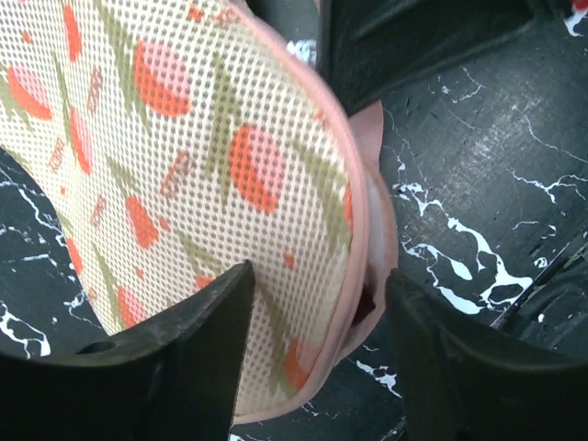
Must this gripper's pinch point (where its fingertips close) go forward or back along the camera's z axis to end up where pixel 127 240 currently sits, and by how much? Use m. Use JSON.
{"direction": "forward", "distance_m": 0.032}

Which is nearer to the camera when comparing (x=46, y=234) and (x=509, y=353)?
(x=509, y=353)

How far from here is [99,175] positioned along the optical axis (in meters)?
0.179

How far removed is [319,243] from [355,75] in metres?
0.058

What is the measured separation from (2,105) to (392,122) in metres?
0.193

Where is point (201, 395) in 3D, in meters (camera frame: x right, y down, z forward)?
(-0.021, 0.040, 0.091)

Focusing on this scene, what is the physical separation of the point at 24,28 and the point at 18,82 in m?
0.025

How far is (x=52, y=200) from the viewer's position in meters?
0.215

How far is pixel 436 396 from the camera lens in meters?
0.077

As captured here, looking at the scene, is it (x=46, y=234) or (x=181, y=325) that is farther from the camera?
(x=46, y=234)

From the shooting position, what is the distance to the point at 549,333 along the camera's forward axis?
0.211 meters

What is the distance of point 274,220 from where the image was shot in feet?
0.458

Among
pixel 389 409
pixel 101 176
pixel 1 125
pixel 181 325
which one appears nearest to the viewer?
pixel 181 325

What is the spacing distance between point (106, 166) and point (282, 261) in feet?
0.296

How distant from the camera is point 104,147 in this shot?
17.1cm

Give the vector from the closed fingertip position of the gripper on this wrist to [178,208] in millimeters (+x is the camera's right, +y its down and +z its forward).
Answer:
(-53, -25, 7)

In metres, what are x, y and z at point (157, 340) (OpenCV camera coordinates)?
(-0.027, 0.024, 0.080)

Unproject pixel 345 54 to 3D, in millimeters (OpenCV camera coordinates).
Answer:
(17, -54, 128)

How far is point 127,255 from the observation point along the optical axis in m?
0.184

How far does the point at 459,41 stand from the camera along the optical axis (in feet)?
0.367

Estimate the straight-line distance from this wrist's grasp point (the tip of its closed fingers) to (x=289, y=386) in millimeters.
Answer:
44

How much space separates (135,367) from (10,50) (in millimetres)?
196

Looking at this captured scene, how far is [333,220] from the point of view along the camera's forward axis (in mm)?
130

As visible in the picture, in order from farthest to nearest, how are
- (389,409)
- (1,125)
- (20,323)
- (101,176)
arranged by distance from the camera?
1. (20,323)
2. (389,409)
3. (1,125)
4. (101,176)

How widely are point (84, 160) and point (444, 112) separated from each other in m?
0.174

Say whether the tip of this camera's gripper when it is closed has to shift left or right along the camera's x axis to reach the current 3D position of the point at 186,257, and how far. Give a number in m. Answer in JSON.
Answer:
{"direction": "left", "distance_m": 0.051}
